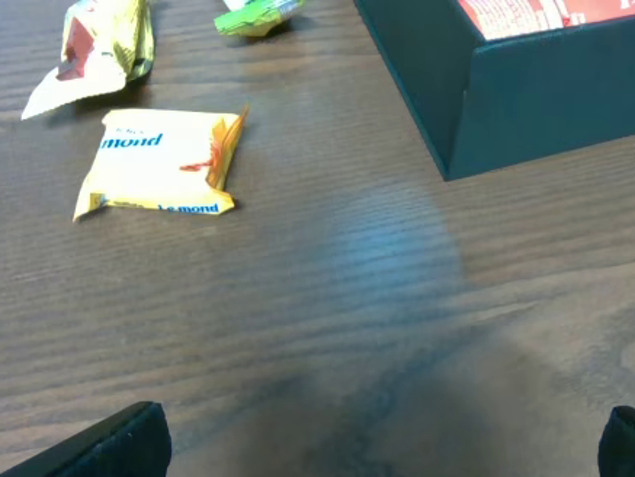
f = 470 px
Does the TCP fall short of the packet at pixel (160, 167) after 9.9 inches along its heading?

no

Up or down, in the image from the gripper's camera, to point the fingers at the packet at pixel (160, 167)?

Up from the camera's view.

how far left or right do the fingers have to go to be in line with the packet at pixel (160, 167)

About 3.9 inches to the left, I think.

